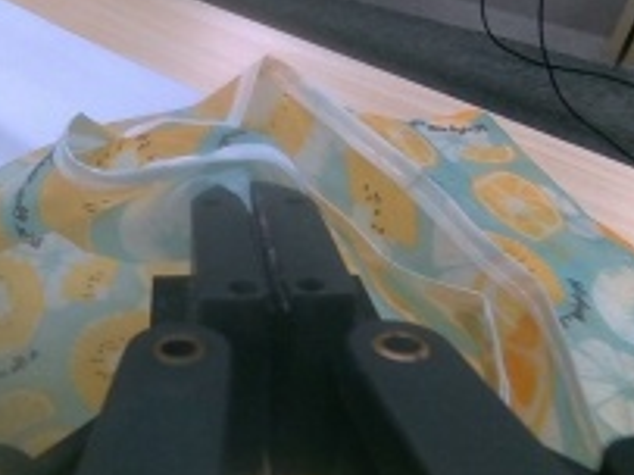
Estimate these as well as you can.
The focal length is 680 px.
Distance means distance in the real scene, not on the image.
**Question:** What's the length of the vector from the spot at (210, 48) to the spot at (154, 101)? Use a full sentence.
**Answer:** The spot at (210, 48) and the spot at (154, 101) are 8.7 centimeters apart.

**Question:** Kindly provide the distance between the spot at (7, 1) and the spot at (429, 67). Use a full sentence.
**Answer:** The distance of the spot at (7, 1) from the spot at (429, 67) is about 110.0 centimeters.

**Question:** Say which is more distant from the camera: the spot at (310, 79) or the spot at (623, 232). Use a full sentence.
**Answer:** Seen from the camera, of the spot at (310, 79) and the spot at (623, 232) the further one is the spot at (310, 79).

